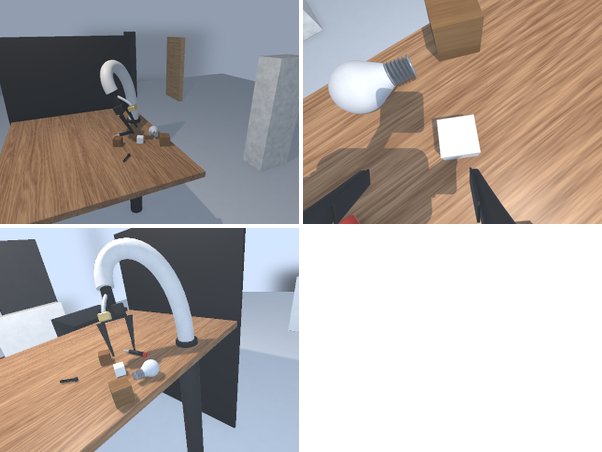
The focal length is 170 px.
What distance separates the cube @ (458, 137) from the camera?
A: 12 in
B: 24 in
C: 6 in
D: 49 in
C
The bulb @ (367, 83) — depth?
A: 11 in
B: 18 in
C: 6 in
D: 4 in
C
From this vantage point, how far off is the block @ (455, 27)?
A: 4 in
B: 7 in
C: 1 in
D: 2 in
B
